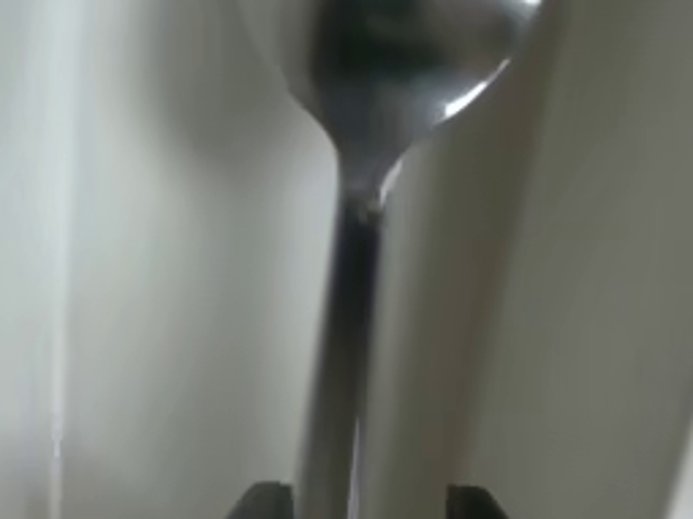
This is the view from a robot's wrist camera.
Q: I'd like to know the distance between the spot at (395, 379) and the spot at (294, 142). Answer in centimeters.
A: 4.5 cm.
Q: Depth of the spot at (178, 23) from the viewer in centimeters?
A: 13.0 cm.
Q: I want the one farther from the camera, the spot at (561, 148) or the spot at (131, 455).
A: The spot at (131, 455).
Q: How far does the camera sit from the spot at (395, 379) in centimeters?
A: 15.5 cm.
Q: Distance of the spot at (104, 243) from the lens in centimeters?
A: 14.3 cm.
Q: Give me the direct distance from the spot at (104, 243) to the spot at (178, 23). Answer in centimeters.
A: 3.7 cm.
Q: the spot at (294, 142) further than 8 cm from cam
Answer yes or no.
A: Yes.
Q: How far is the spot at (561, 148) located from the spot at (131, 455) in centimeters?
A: 9.2 cm.
